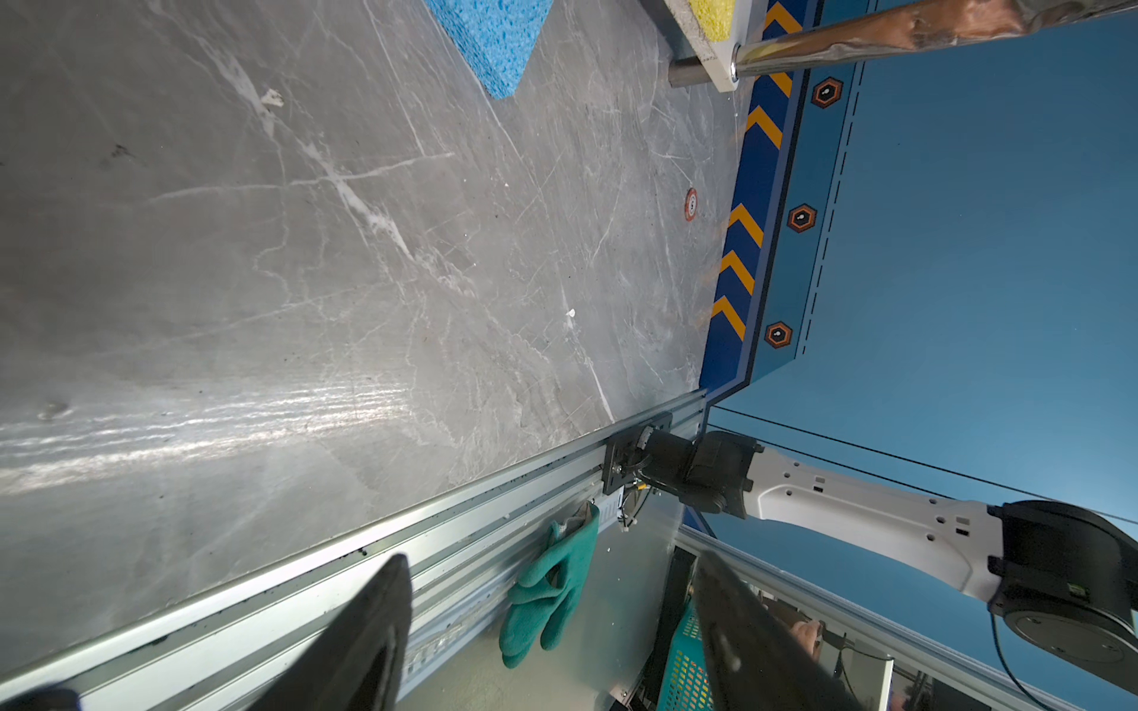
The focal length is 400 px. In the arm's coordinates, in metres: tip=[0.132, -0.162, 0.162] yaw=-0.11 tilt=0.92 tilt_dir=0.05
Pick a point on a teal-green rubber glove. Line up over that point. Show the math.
Teal-green rubber glove: at (555, 584)
Where the gripper would land: (278, 395)
Offset right in the picture ≈ 0.174 m
Offset up in the picture ≈ -0.242 m
Picture right, in the arm's axes = (cos(yaw), sin(yaw)) = (cos(-0.11), sin(-0.11)) = (0.994, -0.110)
Picture up, in the arm's axes = (-sin(yaw), cos(yaw)) = (0.110, 0.994)
Move = offset right · picture right + offset up · picture up = 0.174 · (0.994, -0.110) + (-0.242) · (0.110, 0.994) = (0.146, -0.260) m
Goal = tip + move = (0.132, -0.162) + (0.146, -0.260) = (0.278, -0.422) m
Distance to move = √(0.146² + (-0.260)²) = 0.298 m
Lined up already (within 0.02 m)? 0.298 ≥ 0.02, so no
